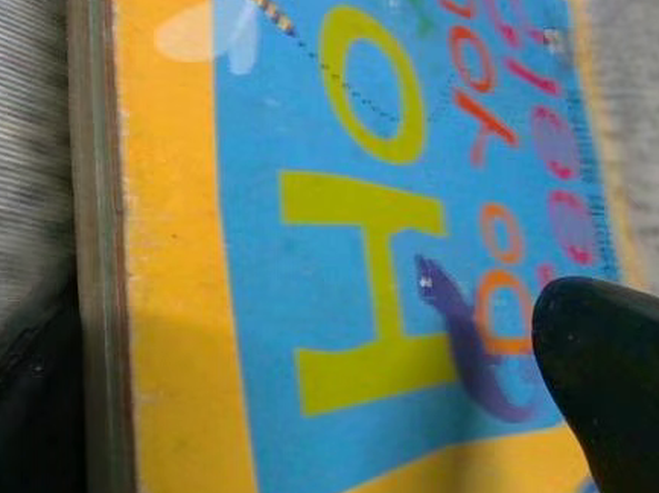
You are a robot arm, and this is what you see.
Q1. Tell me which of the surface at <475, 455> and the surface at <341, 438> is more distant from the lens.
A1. surface at <475, 455>

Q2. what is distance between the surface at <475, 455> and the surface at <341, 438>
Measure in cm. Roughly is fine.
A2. 3

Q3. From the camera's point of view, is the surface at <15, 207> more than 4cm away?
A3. yes

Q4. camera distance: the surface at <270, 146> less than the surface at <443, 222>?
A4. yes

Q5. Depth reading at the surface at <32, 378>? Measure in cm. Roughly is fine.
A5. 6

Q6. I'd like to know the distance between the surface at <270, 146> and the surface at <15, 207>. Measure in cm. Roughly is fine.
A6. 3

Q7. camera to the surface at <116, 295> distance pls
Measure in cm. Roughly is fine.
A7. 7

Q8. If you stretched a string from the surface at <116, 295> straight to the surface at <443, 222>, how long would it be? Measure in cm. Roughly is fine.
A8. 6

